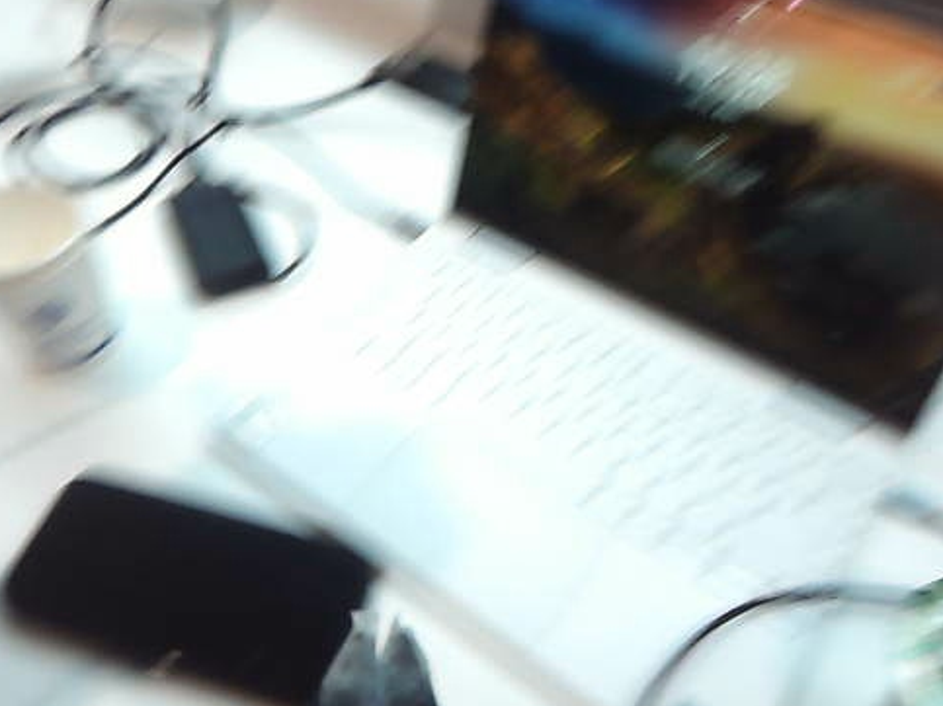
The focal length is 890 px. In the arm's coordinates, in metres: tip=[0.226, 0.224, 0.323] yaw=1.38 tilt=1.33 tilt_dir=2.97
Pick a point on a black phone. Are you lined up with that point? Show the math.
Black phone: at (184, 584)
Going straight down, the gripper lands: below the picture
Gap right in the picture ≈ -0.141 m
Gap up in the picture ≈ 0.151 m
Picture right, in the arm's axes = (cos(yaw), sin(yaw)) = (cos(1.38), sin(1.38)) = (0.190, 0.982)
Picture up, in the arm's axes = (-sin(yaw), cos(yaw)) = (-0.982, 0.190)
Move = gap right · picture right + gap up · picture up = -0.141 · (0.190, 0.982) + 0.151 · (-0.982, 0.190) = (-0.175, -0.110) m
New position = tip + move = (0.226, 0.224) + (-0.175, -0.110) = (0.051, 0.114) m
Distance to move = √((-0.175)² + (-0.110)²) = 0.207 m
Lined up (within 0.02 m)? 0.207 ≥ 0.02, so no
